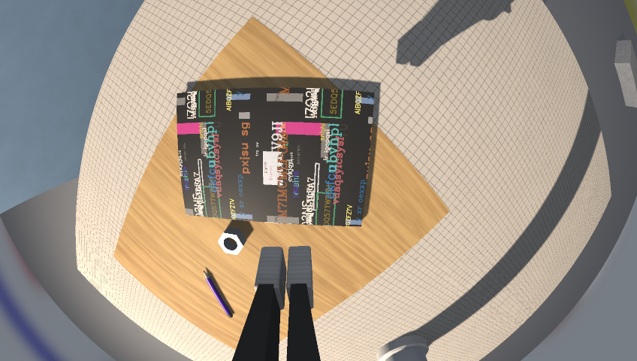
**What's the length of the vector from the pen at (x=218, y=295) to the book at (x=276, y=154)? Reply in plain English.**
The Euclidean distance from the pen at (x=218, y=295) to the book at (x=276, y=154) measures 20.7 centimeters.

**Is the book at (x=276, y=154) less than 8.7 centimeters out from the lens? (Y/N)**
N

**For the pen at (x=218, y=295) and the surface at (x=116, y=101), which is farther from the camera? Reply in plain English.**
For the pen at (x=218, y=295) versus the surface at (x=116, y=101), the deeper object is the pen at (x=218, y=295).

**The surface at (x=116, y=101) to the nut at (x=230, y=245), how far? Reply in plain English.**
The vector from the surface at (x=116, y=101) to the nut at (x=230, y=245) has a length of 22.9 centimeters.

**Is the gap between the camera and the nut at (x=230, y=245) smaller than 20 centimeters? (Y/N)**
N

